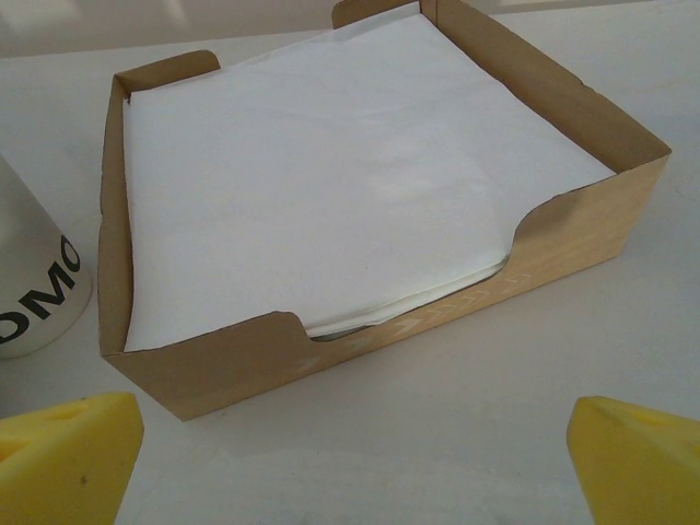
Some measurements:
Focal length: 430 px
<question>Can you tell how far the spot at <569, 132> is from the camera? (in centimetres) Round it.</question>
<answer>about 19 cm</answer>
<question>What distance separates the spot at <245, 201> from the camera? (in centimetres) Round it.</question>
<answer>about 18 cm</answer>
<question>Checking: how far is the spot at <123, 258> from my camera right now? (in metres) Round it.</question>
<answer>about 0.17 m</answer>
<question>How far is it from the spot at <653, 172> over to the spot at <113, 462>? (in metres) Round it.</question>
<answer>about 0.18 m</answer>
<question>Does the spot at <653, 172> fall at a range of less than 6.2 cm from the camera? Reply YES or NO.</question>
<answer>NO</answer>
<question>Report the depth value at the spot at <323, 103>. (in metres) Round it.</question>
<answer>about 0.23 m</answer>
